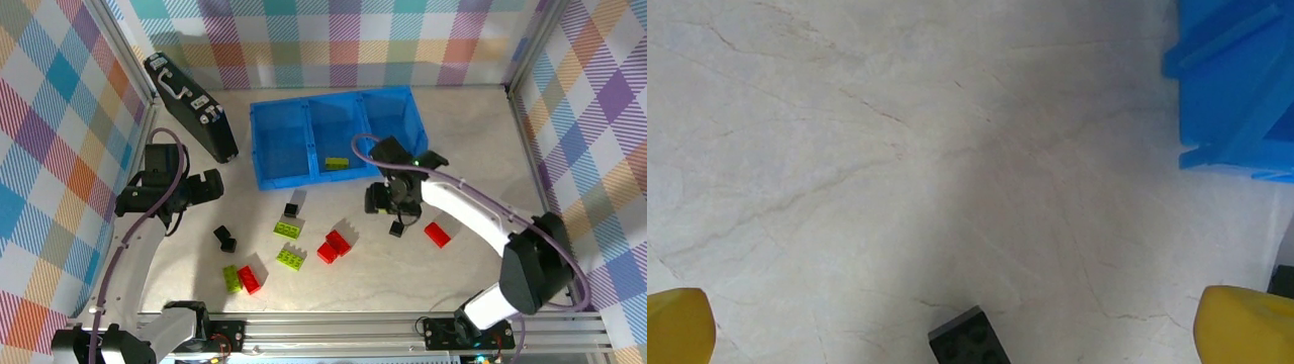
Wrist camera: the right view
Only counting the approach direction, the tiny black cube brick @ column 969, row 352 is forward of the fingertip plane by 0.099m.
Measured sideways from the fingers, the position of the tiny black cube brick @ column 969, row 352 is 0.009m right.
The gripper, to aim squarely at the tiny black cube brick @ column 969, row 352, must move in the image down.
